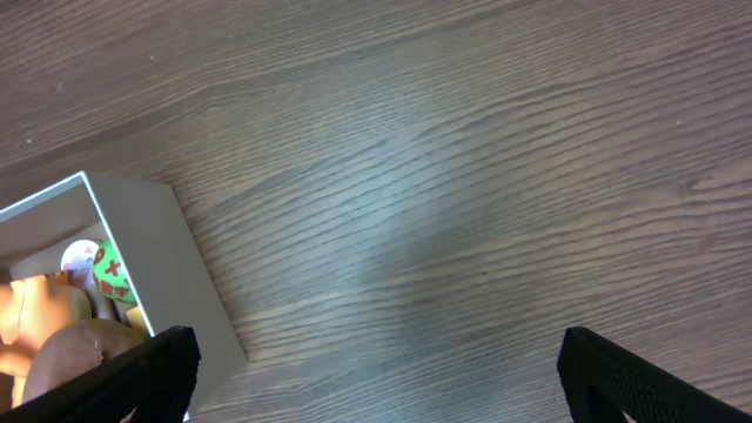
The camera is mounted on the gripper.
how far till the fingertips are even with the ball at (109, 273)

Roughly 17.6 cm ahead of the tips.

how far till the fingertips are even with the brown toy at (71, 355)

Roughly 11.3 cm ahead of the tips.

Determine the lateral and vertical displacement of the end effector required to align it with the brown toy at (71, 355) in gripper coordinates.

The gripper should go 19.9 cm left and 11.9 cm down.

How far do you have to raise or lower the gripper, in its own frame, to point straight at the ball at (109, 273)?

The gripper's vertical error to the ball at (109, 273), expressed in its own frame, is 9.7 cm down.

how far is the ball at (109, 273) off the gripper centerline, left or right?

20.7 cm left or so.

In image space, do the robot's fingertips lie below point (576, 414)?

No.

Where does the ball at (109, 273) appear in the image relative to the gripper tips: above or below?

In the image, the ball at (109, 273) is above the gripper tips.

